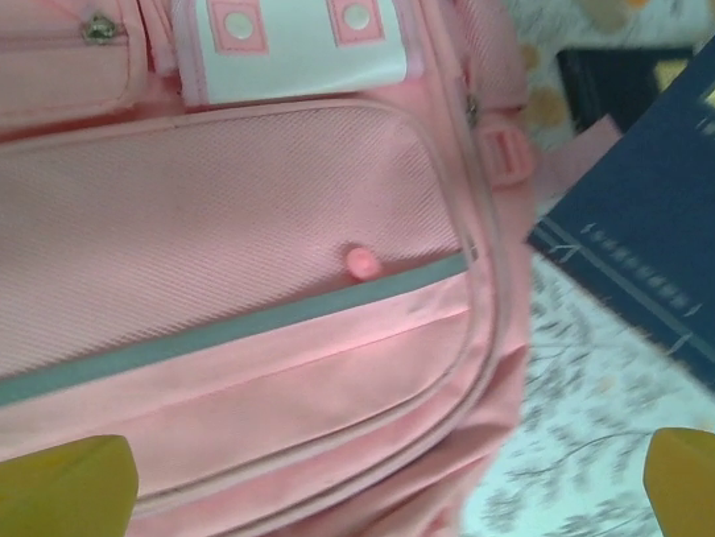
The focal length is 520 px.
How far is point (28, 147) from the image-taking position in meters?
0.198

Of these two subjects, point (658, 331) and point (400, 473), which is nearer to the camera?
point (658, 331)

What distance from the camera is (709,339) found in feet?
0.578

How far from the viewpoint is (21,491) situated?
0.238 ft

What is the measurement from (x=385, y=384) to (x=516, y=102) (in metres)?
0.195

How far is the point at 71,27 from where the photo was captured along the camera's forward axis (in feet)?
0.701

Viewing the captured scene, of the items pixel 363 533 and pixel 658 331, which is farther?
pixel 363 533

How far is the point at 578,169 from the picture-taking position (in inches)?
14.11

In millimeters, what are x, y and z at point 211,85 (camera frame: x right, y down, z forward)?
(-65, -82, 232)

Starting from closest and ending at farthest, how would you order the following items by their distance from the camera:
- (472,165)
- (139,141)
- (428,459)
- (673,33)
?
(139,141), (428,459), (472,165), (673,33)

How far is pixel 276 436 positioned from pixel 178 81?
0.524ft

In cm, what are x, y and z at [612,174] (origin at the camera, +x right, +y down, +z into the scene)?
(10.2, -3.7, 20.0)

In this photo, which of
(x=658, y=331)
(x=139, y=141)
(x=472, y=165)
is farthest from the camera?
(x=472, y=165)

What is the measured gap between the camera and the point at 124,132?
0.688 feet

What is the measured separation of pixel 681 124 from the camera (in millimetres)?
195

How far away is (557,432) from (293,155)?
0.777ft

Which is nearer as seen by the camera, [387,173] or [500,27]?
[387,173]

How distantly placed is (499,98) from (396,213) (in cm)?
11.4

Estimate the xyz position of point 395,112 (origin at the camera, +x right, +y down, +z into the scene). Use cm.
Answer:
(1.9, -7.8, 25.5)

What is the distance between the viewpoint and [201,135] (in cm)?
21.7

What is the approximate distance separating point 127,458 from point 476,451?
183mm

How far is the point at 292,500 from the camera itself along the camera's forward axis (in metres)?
0.207

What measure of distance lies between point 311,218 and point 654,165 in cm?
14.1
